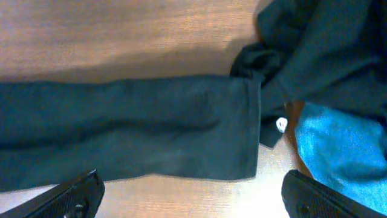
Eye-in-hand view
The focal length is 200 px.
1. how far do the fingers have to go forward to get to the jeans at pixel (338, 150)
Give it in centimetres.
10.6 centimetres along the approach axis.
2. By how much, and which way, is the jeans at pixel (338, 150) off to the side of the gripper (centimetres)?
Probably 16.3 centimetres to the right.
